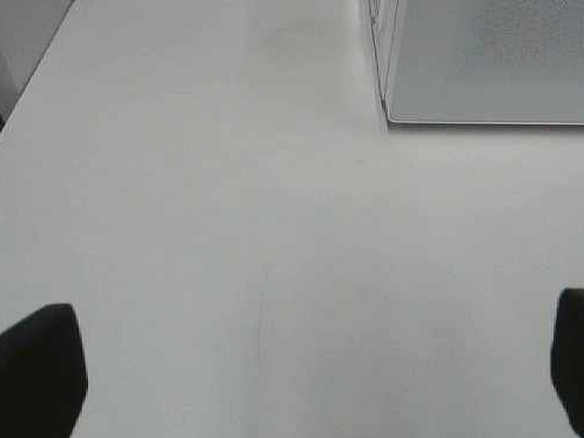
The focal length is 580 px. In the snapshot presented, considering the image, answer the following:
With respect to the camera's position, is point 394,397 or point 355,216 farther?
point 355,216

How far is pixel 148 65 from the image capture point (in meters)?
0.61

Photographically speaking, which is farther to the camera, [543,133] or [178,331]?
[543,133]

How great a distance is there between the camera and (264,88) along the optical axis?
58.3cm

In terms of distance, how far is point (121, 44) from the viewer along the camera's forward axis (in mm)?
638

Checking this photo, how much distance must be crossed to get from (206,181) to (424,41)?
0.22 metres

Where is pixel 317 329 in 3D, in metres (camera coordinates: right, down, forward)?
(0.018, 0.076, 0.407)

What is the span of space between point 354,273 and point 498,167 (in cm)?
17.4

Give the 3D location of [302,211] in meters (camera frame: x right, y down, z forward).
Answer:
(0.009, -0.006, 0.476)

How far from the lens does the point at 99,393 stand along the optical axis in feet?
1.25

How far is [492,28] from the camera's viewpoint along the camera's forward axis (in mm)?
447

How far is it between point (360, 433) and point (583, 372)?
27.2 cm

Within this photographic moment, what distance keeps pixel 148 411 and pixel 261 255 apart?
135mm

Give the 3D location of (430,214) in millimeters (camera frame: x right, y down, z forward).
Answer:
(114, -4, 473)

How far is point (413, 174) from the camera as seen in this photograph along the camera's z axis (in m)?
0.50

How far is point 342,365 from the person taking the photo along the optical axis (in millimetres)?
390

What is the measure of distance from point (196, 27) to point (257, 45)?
80mm

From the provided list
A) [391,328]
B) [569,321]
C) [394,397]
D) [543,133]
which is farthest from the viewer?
[543,133]

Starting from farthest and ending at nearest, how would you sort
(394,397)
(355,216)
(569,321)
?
(355,216) → (394,397) → (569,321)

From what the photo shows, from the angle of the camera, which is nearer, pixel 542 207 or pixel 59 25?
pixel 542 207

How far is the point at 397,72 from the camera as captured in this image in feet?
1.58

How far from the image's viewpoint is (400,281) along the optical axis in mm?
431

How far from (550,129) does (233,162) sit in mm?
297
